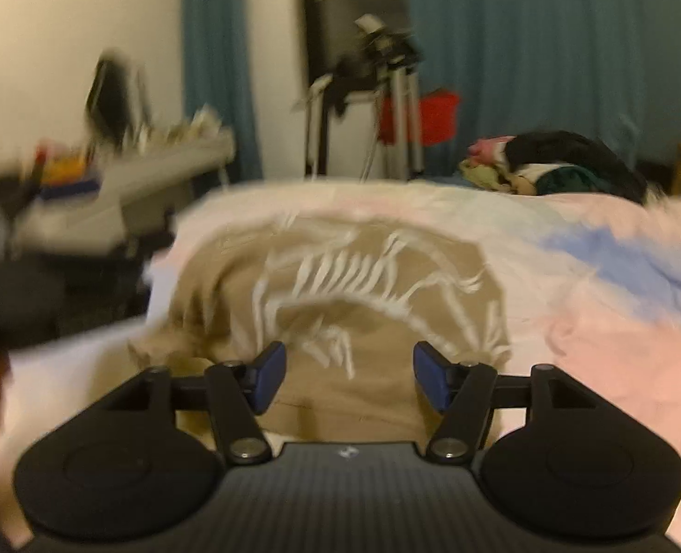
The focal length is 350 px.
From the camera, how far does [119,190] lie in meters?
1.12

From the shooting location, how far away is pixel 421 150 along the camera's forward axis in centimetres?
125.2

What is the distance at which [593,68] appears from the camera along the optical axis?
1.03 metres

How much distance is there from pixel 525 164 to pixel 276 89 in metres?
1.44

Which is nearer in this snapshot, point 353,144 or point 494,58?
point 494,58

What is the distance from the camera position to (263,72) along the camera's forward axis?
174.0cm

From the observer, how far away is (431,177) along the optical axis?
4.713ft

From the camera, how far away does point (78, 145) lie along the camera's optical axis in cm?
121.0

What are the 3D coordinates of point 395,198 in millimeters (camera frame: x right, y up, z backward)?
(99, 141, -606)

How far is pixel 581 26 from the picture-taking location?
95.3 centimetres

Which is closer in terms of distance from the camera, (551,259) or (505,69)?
(551,259)

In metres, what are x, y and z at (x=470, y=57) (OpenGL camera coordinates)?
(0.592, 1.008, -1.262)

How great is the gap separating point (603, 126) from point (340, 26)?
1498mm

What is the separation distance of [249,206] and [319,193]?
14.1cm

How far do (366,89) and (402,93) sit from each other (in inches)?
28.12

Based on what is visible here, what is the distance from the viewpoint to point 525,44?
1.13 m

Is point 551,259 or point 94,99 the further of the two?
point 94,99
